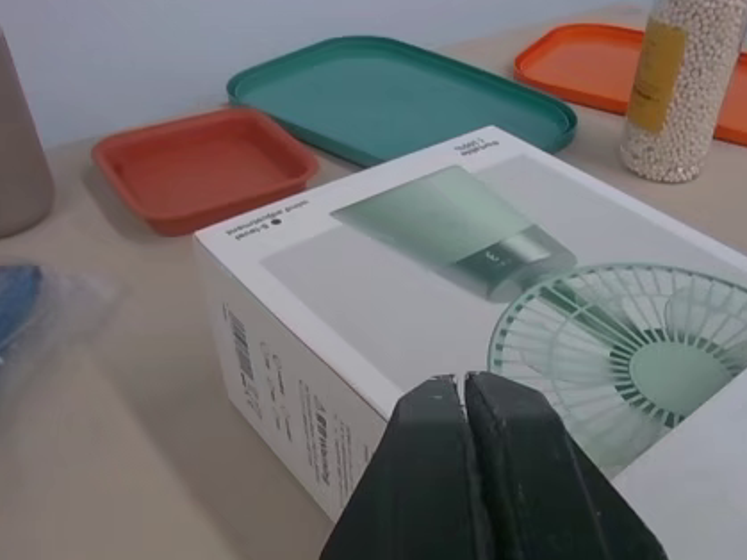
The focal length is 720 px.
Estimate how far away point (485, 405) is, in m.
0.082
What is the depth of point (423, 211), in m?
0.262
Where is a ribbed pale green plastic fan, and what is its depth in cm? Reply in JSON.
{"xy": [628, 346], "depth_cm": 21.4}
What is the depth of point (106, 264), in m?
0.395
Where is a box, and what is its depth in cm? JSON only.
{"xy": [469, 254], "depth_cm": 24.4}
